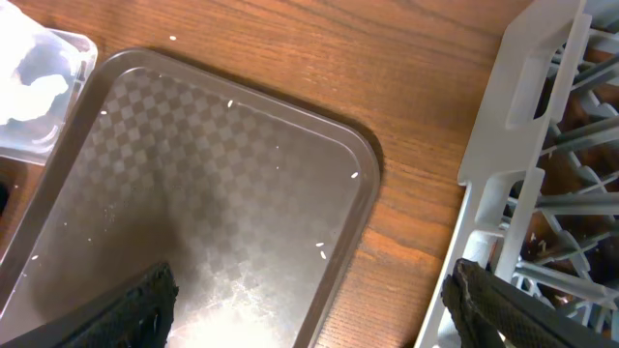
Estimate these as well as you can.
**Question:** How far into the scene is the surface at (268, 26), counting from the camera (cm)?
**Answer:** Roughly 31.1 cm from the viewpoint.

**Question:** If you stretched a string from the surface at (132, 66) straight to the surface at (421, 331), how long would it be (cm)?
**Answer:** I'd say 35.9 cm.

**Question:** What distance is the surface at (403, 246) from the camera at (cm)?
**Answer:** Roughly 27.1 cm from the viewpoint.

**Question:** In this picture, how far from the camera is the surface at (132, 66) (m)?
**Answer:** Depth: 0.319 m.

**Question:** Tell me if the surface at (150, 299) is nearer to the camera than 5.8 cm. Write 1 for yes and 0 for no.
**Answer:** 0

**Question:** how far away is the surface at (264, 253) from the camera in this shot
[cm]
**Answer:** 28.2 cm from the camera.

